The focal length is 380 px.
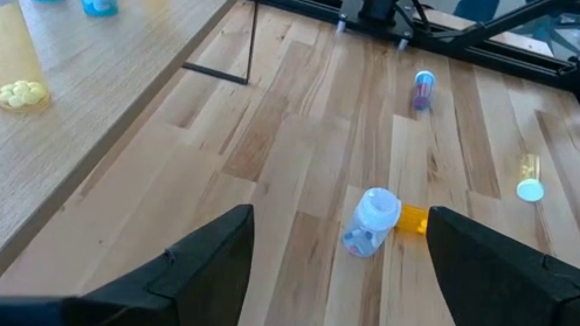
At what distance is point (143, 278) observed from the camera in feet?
0.213

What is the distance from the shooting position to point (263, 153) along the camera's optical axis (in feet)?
1.338

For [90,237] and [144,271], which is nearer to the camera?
[144,271]

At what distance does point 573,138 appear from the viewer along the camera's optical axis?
20.57 inches

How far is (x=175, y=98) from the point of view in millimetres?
446

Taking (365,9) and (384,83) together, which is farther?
(365,9)

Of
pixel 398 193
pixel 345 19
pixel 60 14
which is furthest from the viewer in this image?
pixel 345 19

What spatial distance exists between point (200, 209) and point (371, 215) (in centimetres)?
15.3

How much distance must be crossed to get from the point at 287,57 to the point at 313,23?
0.127m

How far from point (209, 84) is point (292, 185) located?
18.0cm

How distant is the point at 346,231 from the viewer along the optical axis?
0.342 meters

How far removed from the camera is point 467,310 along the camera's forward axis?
8.4cm

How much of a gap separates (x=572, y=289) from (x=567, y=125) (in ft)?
2.026

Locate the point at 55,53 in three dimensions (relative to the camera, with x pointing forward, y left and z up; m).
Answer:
(0.234, 0.140, 0.066)

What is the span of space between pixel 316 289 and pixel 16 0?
266 millimetres

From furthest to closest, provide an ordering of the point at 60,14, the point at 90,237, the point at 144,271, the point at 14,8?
the point at 90,237
the point at 60,14
the point at 14,8
the point at 144,271

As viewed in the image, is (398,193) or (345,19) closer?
(398,193)

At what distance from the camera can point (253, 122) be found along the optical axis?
1.439 ft

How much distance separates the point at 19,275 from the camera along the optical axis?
0.287 m

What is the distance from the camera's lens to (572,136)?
52.7cm

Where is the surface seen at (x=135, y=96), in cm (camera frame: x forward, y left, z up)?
(21.9, 8.7, 3.8)

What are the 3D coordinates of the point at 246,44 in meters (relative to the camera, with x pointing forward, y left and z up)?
(0.548, 0.062, 0.170)

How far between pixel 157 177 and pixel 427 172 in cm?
29.0
